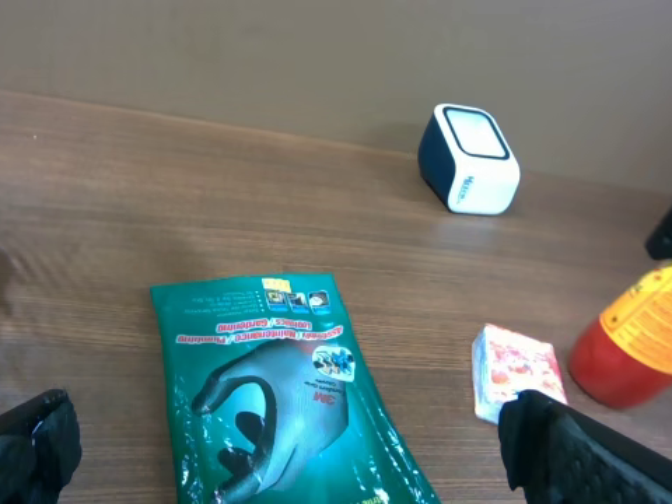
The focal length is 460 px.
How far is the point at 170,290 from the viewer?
0.308 m

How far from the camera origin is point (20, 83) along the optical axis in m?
0.515

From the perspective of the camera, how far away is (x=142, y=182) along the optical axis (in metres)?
0.432

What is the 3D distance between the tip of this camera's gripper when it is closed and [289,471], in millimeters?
155

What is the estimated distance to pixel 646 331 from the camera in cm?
31.8

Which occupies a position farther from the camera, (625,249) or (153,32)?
(625,249)

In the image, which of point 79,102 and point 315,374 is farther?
point 79,102

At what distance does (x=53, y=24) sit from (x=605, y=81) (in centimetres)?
70.1

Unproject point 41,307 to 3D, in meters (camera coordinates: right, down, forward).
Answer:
(-0.197, 0.037, 0.286)

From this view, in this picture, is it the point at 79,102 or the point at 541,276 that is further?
the point at 79,102

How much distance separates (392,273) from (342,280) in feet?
0.175

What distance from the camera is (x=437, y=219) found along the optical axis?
1.721 feet

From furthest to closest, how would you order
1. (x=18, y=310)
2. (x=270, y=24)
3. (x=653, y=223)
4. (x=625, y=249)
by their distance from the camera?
(x=653, y=223) → (x=625, y=249) → (x=270, y=24) → (x=18, y=310)

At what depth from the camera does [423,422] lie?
29.7 cm

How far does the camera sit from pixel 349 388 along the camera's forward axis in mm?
282

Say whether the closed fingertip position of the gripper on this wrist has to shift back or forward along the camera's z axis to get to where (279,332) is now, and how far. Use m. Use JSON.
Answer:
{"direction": "forward", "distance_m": 0.207}

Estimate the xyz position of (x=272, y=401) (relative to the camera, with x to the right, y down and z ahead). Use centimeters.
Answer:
(-3.7, 8.5, 25.7)

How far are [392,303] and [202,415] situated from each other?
194 millimetres

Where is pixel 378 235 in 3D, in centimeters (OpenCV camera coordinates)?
(4.2, -1.6, 46.6)

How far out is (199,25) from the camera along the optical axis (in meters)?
0.513

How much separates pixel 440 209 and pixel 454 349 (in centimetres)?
22.5

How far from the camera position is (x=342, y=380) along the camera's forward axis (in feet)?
0.940

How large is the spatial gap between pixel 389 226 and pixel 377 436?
0.264 metres

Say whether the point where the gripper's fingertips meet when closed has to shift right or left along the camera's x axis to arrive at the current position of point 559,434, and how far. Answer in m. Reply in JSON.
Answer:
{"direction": "right", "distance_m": 0.049}

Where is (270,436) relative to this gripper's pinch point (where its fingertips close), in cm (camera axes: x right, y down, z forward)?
(-2.6, 6.4, 14.6)

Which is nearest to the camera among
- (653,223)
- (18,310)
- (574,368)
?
(18,310)

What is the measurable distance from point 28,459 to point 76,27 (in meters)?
0.563
